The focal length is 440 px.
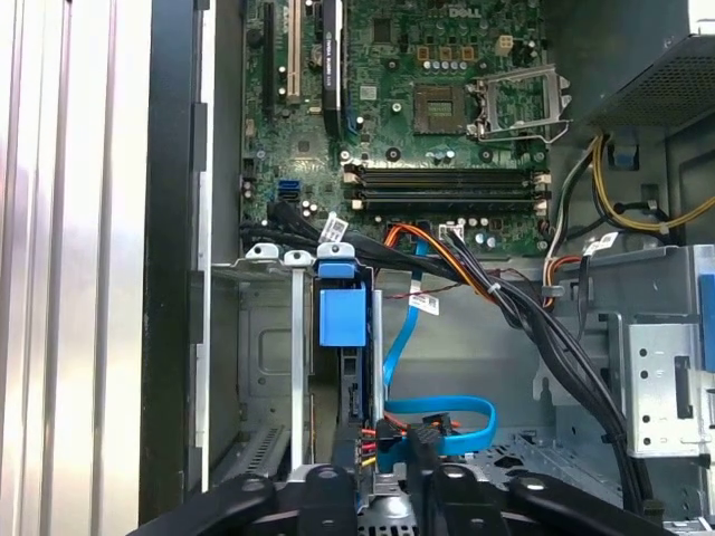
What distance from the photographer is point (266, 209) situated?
1.048 ft

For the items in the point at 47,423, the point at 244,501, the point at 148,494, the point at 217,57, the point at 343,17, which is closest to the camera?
the point at 244,501

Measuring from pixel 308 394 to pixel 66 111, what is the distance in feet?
1.110

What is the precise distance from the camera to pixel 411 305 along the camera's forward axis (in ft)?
0.977

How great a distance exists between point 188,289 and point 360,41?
27.3 cm

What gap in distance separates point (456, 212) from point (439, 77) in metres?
0.114

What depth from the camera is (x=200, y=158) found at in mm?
196

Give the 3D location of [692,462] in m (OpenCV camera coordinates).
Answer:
(0.161, 0.090, 0.209)

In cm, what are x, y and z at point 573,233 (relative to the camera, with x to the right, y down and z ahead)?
(17.9, -3.3, 36.2)

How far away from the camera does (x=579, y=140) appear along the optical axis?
35.7 cm

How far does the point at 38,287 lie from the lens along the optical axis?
35.8 centimetres

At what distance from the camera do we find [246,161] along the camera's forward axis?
13.53 inches

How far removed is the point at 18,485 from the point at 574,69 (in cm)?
53.5

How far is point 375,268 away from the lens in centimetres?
29.5

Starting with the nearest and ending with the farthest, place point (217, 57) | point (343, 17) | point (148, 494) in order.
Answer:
1. point (148, 494)
2. point (217, 57)
3. point (343, 17)

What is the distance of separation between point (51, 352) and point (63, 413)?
5.0cm

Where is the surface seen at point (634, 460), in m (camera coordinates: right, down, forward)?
(0.141, 0.094, 0.221)

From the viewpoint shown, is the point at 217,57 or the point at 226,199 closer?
the point at 217,57

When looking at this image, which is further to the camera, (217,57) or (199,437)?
(217,57)

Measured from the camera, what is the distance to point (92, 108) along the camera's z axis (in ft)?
1.218

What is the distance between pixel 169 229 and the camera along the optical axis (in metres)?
0.189

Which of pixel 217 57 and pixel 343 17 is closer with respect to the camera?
pixel 217 57

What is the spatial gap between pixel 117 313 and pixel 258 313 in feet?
0.379
